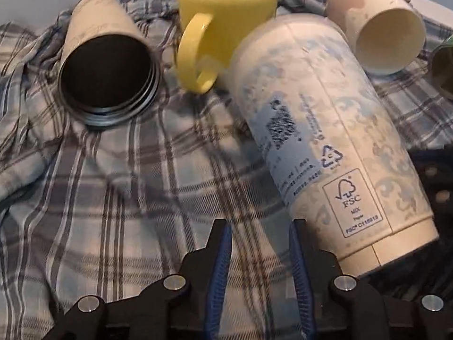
Which side is the tall white paper cup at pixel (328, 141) on compared to the yellow mug in the image, right or left?
Options: left | right
right
Can you tell me if the tall white paper cup is narrow enough for a gripper that opens to 10 centimetres?
Options: Yes | No
Yes
The tall white paper cup doesn't move. Which direction in the frame, up or down, does the yellow mug have to travel to reach it?
Options: up | down
down
is the yellow mug farther from the camera than the tall white paper cup or closer? one word please
Options: farther | closer
farther
What horizontal direction, left or right, takes the plaid cloth at pixel (43, 212) to the tall white paper cup in this picture?
Options: left | right
right
